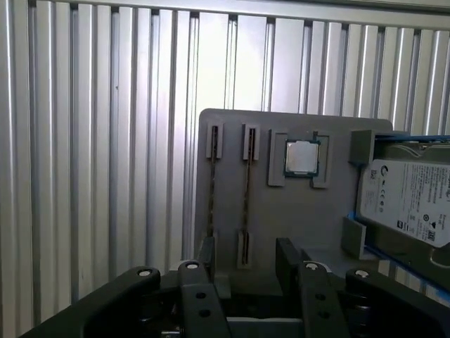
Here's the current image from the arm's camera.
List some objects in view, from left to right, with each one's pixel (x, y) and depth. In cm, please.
- CPU processor: [301, 157]; 27.7 cm
- gray plastic tray: [311, 215]; 29.5 cm

